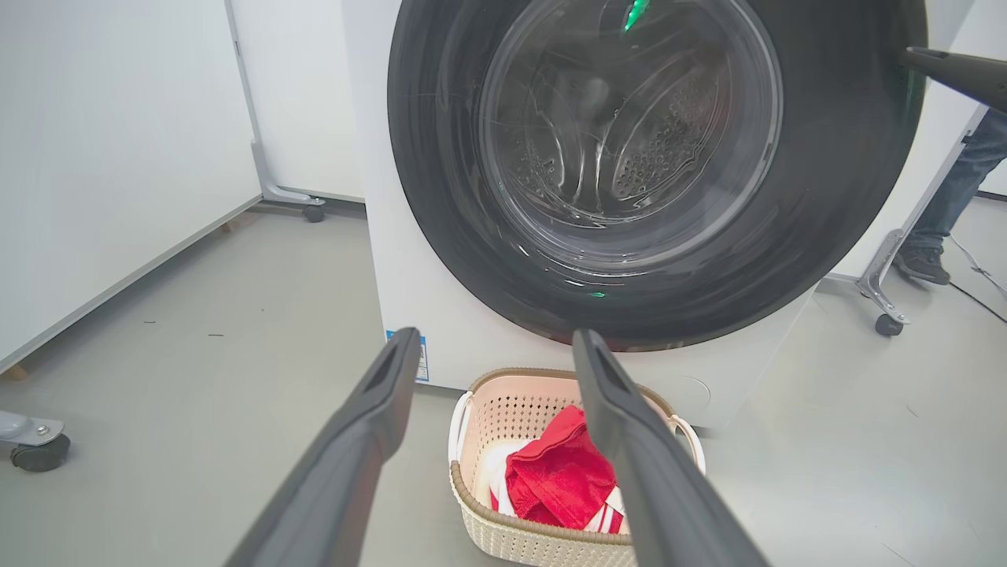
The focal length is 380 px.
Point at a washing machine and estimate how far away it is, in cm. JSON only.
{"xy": [631, 154], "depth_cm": 43.9}
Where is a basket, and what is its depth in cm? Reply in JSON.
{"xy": [515, 398], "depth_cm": 56.7}
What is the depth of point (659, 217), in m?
0.47
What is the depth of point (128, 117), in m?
0.69
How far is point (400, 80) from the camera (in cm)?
37.5
